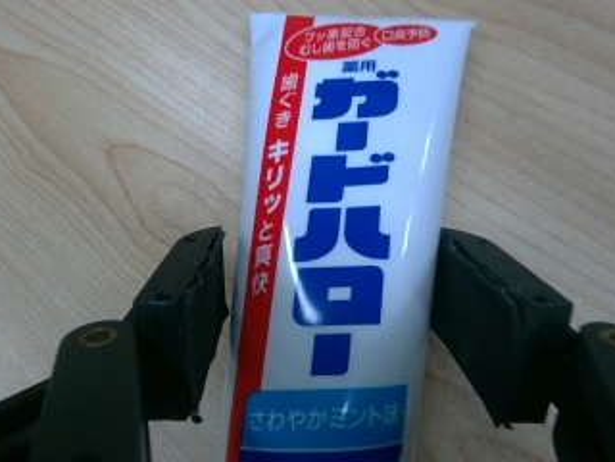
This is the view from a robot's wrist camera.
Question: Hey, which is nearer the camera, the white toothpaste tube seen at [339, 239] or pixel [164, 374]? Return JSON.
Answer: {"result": "pixel [164, 374]"}

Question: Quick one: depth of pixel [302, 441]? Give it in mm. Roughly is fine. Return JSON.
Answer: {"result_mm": 86}

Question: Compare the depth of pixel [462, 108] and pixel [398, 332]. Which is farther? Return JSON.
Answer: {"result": "pixel [462, 108]"}

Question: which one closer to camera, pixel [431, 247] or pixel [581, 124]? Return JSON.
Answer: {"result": "pixel [431, 247]"}

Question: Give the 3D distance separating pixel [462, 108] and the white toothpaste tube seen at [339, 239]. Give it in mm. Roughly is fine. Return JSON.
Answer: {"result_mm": 58}

